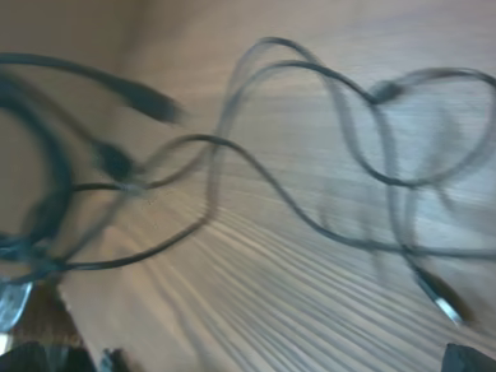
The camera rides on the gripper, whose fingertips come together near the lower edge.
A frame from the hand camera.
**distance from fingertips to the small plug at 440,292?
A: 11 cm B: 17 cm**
B: 17 cm

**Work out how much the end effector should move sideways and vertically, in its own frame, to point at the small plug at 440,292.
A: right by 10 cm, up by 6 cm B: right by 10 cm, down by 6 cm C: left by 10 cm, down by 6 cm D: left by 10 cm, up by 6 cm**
B: right by 10 cm, down by 6 cm

